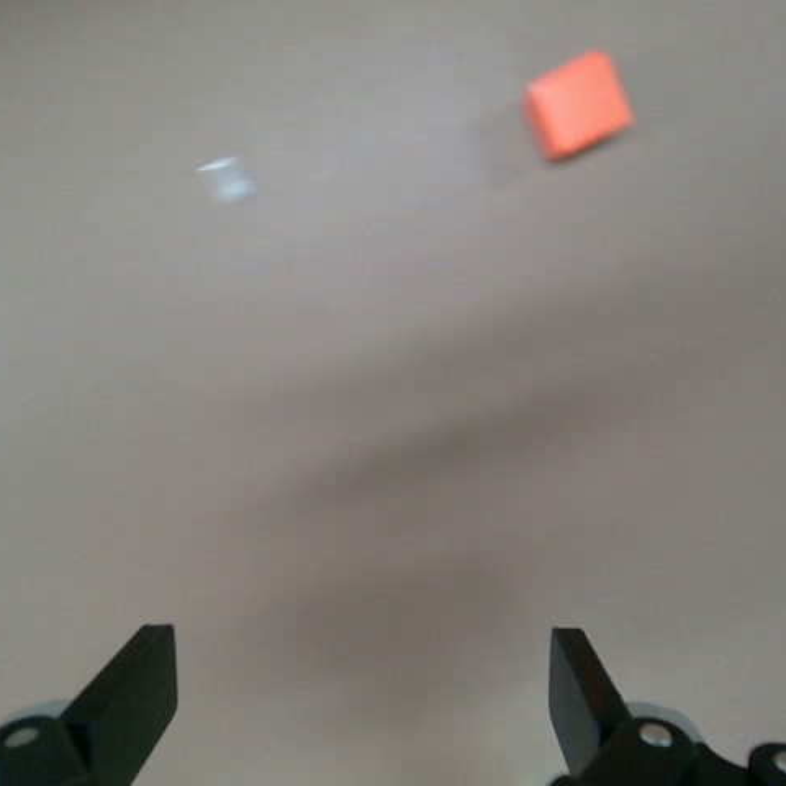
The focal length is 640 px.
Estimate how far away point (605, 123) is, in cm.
43.0
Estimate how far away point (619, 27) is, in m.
0.453
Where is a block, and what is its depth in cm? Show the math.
Location: (577, 105)
Edge pixels: (557, 67), (595, 143)
Apparent size = √((595 − 557)² + (143 − 67)²) = 85 px
True size ≈ 5.6 cm
Distance from the camera = focal length × true size / apparent size = 640 × 5.6 / 85 = 42.2 cm
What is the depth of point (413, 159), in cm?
47.9
